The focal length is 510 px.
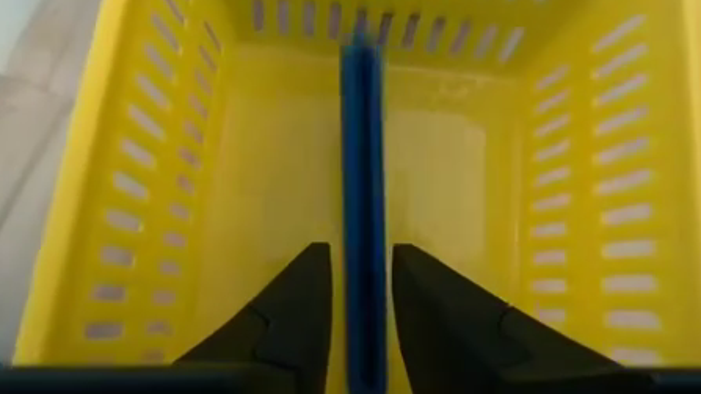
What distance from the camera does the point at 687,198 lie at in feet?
0.310

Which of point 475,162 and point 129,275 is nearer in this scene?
point 129,275

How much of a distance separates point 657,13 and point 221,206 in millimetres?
110

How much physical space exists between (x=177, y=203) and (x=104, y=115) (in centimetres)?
3.7

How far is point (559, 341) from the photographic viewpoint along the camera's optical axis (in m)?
0.067

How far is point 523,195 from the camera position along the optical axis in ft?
0.482

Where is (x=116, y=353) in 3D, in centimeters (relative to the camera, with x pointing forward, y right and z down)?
(9.8, -4.6, 3.1)

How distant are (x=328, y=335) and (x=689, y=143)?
74mm

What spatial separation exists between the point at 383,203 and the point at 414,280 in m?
0.050

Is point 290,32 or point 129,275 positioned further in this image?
point 290,32

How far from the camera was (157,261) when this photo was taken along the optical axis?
111 mm

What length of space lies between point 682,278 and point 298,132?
0.095 meters

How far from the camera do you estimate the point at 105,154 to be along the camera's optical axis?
0.287 ft

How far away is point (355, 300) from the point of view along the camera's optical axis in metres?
0.129

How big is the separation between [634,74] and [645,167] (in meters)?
0.021

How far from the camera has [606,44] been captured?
0.120 metres

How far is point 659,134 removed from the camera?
0.336 feet

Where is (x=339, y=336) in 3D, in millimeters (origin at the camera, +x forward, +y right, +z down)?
(132, -3, 36)

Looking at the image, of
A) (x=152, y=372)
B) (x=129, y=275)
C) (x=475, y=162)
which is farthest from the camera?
(x=475, y=162)

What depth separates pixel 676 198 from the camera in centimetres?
9.7

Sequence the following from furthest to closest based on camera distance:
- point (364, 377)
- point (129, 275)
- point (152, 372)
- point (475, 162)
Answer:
1. point (475, 162)
2. point (364, 377)
3. point (129, 275)
4. point (152, 372)

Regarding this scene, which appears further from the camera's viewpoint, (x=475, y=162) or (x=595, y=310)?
(x=475, y=162)

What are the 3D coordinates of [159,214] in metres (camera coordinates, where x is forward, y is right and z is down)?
(0.110, -0.042, 0.004)
